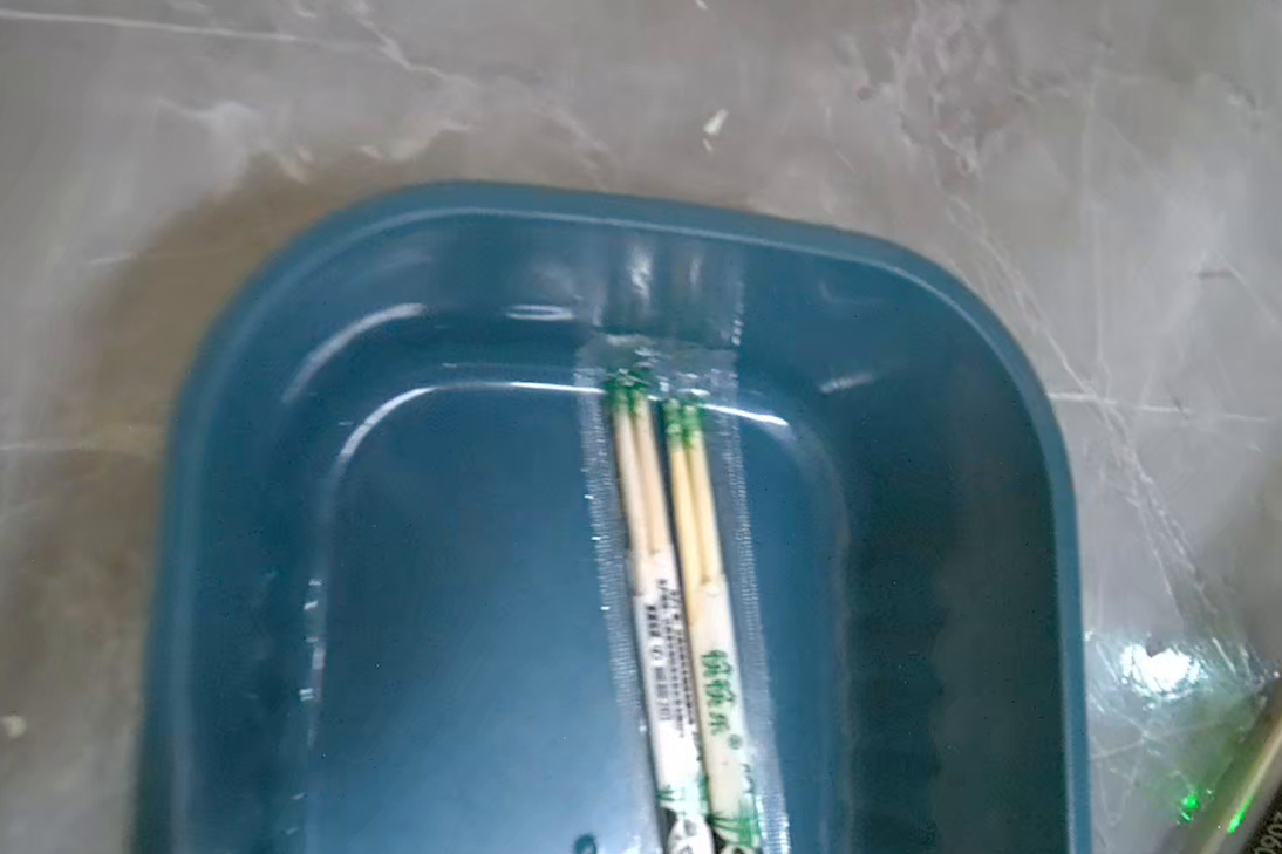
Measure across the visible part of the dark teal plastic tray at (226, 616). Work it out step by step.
True size ≈ 15.9 cm
Edge pixels: (143, 712), (1084, 712)
Apparent size = 1084 - 143 = 941 px
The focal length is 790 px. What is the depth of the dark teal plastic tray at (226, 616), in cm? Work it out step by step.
Depth = focal length · true size / apparent size = 790 · 15.9 / 941 = 13.3 cm
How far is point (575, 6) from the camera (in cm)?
20.4
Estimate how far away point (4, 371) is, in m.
0.169
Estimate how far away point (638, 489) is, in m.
0.196
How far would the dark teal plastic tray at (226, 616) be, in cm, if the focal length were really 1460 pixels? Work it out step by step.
Depth = focal length · true size / apparent size = 1460 · 15.9 / 941 = 24.7 cm
